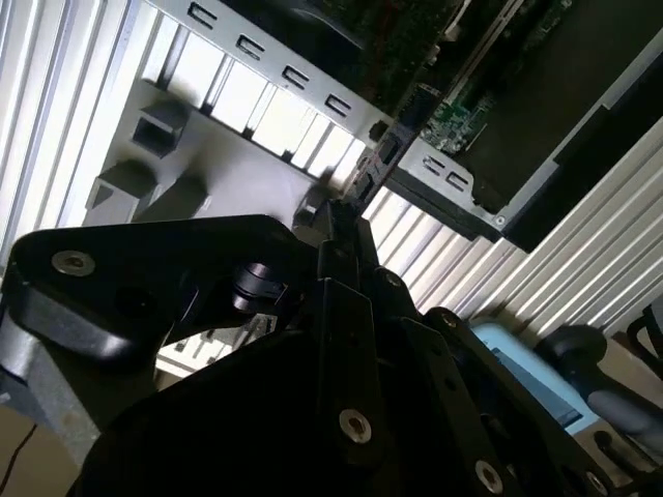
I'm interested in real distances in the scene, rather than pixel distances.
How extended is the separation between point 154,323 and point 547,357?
50.0 centimetres

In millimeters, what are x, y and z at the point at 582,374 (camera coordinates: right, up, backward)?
(269, -135, -433)

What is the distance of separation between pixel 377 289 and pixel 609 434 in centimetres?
209.3

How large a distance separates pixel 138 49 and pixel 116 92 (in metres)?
0.04

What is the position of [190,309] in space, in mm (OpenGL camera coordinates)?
(-31, -13, -89)

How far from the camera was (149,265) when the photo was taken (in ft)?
0.26

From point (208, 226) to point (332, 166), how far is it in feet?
0.92

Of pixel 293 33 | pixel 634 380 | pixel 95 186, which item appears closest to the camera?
pixel 293 33

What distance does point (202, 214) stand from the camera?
0.38 m

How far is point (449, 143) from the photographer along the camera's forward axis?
351mm

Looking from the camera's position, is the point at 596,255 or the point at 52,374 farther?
the point at 596,255

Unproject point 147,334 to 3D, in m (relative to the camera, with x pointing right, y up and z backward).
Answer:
(-0.030, -0.014, -0.066)

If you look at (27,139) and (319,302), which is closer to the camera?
(319,302)

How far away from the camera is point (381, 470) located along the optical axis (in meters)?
0.06

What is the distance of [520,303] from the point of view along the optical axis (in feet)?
1.43

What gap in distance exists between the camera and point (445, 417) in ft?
0.23

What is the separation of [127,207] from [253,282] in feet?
1.04

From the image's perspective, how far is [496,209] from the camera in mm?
216

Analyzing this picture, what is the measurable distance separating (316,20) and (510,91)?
207 millimetres

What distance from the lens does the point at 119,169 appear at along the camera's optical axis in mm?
351

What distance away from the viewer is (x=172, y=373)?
1.588 feet

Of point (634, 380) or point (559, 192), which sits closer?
point (559, 192)

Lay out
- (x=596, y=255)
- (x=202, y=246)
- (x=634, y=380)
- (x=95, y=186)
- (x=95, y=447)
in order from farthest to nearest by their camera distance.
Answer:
(x=634, y=380)
(x=596, y=255)
(x=95, y=186)
(x=202, y=246)
(x=95, y=447)
